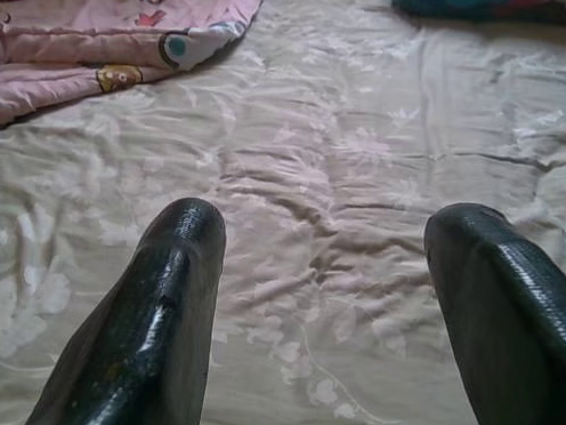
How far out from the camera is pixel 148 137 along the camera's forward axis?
63.3cm

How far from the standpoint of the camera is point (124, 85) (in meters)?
0.720

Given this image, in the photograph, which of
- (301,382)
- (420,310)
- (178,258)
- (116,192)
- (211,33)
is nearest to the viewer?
(178,258)

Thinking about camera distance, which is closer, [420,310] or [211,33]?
[420,310]

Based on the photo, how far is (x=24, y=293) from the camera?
1.439 ft

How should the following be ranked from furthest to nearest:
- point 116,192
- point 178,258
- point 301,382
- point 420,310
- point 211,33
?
point 211,33 > point 116,192 > point 420,310 > point 301,382 > point 178,258

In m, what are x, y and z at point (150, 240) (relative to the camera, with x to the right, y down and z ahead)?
(-0.024, 0.005, 0.082)

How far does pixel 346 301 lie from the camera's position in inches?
17.86

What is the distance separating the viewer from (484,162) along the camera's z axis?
2.077 feet

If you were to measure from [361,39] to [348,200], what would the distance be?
490 millimetres

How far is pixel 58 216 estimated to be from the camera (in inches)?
20.20

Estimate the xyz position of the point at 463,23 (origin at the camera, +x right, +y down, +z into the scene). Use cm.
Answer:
(39.5, -41.4, 98.6)

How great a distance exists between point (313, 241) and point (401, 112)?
0.325 meters

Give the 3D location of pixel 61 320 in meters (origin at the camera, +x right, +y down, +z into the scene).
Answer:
(-0.200, 0.097, 0.419)

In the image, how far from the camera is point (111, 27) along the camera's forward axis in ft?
2.404

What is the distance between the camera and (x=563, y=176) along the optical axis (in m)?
0.617

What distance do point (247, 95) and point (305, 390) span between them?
0.490m

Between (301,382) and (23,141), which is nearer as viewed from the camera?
(301,382)

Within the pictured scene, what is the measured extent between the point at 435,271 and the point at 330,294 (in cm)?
36.4

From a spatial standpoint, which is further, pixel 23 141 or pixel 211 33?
pixel 211 33

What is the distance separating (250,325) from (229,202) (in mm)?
169

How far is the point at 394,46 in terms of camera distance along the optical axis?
891 millimetres

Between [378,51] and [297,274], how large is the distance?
1.872 feet
